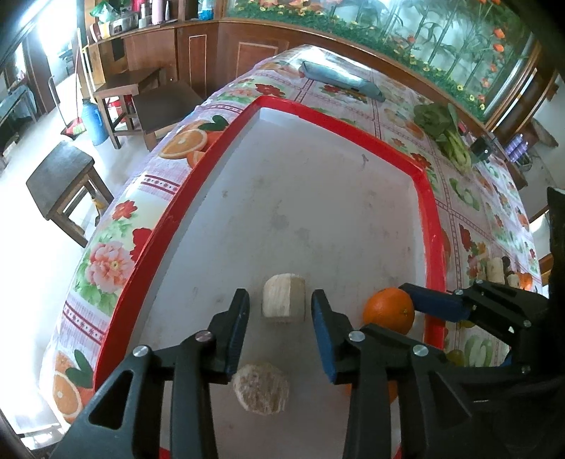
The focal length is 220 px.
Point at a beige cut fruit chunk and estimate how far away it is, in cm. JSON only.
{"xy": [284, 304], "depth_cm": 10.6}
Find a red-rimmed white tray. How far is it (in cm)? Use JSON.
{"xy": [429, 212], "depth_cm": 17.5}
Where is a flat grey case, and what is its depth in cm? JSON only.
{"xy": [339, 79], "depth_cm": 30.2}
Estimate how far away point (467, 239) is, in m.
0.208
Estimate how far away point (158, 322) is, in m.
0.109
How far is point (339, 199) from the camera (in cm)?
17.8
